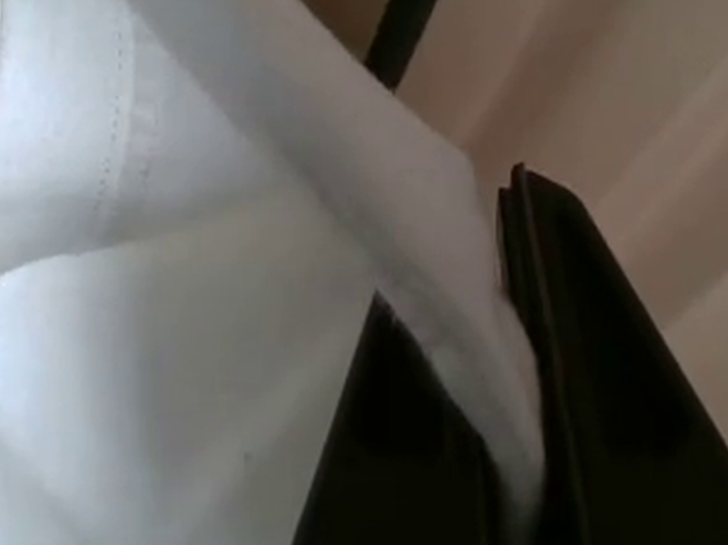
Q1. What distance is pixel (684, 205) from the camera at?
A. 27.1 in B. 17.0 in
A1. A

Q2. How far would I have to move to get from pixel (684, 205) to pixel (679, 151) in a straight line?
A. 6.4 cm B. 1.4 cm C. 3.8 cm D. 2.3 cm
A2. A

